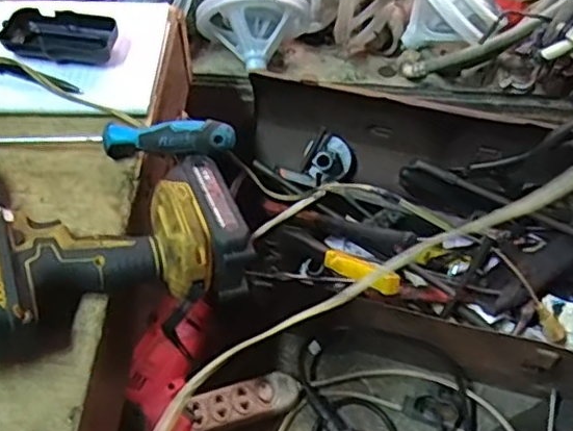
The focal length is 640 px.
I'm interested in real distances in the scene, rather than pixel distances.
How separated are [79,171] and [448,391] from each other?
48.0cm

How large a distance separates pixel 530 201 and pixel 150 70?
0.376m

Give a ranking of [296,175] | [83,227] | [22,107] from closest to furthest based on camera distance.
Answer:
[83,227] < [22,107] < [296,175]

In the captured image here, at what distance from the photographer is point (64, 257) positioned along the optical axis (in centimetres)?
46.6

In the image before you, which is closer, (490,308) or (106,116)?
(106,116)

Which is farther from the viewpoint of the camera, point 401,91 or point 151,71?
point 401,91

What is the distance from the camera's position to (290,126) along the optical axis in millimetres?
817

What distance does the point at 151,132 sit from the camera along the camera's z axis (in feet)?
1.788

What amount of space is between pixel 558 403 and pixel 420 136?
0.343 m

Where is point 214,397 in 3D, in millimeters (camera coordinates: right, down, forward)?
(-83, 210, 752)

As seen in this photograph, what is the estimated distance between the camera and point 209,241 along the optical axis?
0.478 metres

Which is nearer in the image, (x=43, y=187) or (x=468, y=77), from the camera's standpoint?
(x=43, y=187)

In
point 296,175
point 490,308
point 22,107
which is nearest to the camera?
point 22,107

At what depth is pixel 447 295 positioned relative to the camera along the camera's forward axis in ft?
2.381

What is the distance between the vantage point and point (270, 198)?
80.0cm

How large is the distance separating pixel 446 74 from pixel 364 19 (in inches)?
5.17

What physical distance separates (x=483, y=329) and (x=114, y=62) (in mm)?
477

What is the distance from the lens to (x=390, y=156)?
0.820 m

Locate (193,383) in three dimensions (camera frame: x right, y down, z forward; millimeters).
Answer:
(-55, 100, 387)

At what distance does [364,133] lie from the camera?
80.8 centimetres

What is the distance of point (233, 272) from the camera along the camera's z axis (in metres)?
0.497

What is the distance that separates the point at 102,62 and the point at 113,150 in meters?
0.113

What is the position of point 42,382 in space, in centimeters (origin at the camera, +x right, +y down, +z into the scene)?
(-17.2, 11.7, 45.5)
